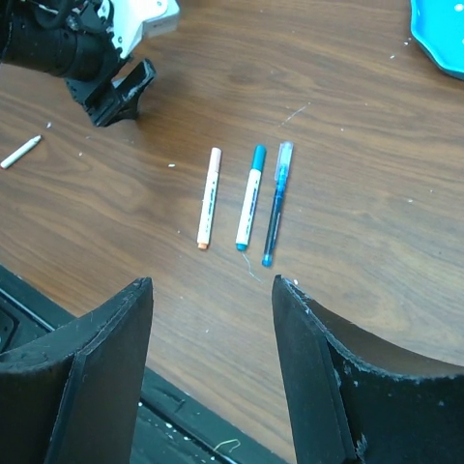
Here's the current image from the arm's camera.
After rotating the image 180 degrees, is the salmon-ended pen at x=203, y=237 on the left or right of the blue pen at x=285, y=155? right
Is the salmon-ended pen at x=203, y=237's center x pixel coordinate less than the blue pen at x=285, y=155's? yes
